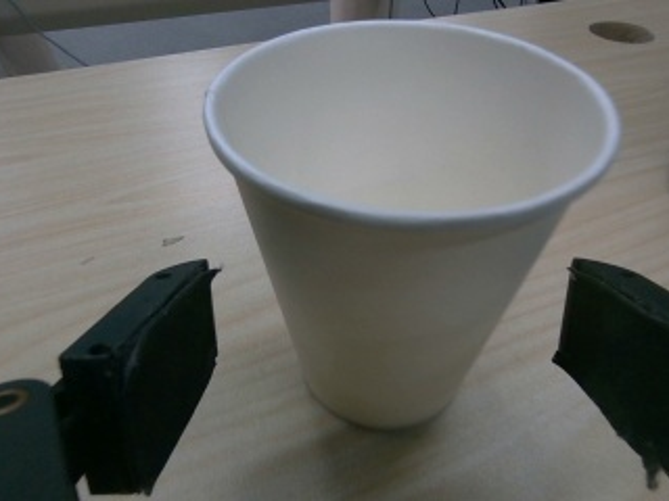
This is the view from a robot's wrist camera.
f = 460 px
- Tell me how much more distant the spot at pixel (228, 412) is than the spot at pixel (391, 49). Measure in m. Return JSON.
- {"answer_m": 0.024}
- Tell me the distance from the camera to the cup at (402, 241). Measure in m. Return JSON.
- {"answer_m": 0.065}
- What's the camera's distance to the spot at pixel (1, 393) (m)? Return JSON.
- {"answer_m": 0.062}
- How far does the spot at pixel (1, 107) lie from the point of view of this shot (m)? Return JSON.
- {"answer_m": 0.277}
